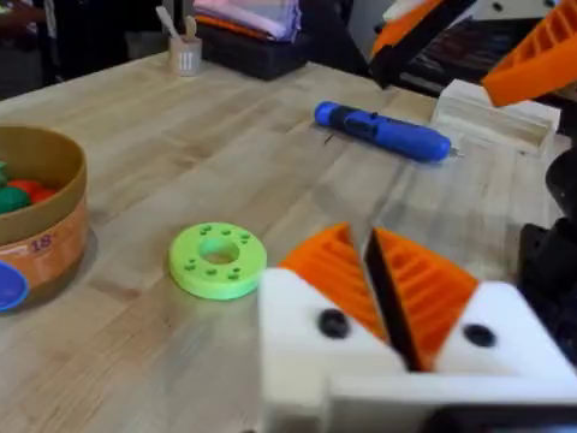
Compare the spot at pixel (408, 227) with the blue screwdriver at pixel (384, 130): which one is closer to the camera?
spot at pixel (408, 227)
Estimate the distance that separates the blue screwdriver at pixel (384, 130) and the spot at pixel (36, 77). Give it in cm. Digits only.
285.1
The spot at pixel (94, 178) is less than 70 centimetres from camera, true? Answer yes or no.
Yes
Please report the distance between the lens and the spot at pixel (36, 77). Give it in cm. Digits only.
275.2
